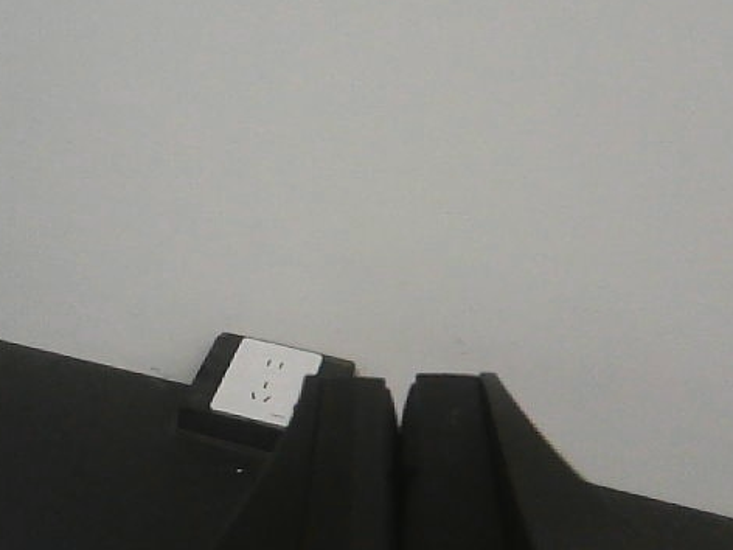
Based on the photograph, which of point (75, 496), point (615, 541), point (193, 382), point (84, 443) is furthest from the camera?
point (193, 382)

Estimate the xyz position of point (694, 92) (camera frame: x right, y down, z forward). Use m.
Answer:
(0.302, -0.168, 0.689)

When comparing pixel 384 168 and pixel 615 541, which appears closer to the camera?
pixel 615 541

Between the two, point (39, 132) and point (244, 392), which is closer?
point (244, 392)

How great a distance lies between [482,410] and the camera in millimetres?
108

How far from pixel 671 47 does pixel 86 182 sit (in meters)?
0.610

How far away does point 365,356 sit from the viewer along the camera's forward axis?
2.669 feet

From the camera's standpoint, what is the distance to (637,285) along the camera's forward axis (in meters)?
0.737

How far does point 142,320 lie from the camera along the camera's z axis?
0.860 m

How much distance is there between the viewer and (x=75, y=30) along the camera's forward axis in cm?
80.2

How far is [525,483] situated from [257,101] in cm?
72.8

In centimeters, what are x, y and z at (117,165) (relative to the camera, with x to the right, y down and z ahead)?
(-26.5, -11.7, 82.5)

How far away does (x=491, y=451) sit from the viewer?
100mm

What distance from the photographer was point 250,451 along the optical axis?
2.444 ft

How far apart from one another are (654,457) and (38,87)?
29.33 inches

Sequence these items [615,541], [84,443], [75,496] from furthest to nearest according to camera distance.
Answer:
[84,443] > [75,496] > [615,541]

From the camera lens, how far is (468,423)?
106 mm

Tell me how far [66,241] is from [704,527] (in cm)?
71.7

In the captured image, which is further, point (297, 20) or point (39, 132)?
point (39, 132)

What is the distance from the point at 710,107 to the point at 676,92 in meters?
0.034

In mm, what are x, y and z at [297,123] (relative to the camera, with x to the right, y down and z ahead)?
(-70, -154, 772)

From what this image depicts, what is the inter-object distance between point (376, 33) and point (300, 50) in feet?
0.258

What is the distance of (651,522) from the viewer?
0.753 meters
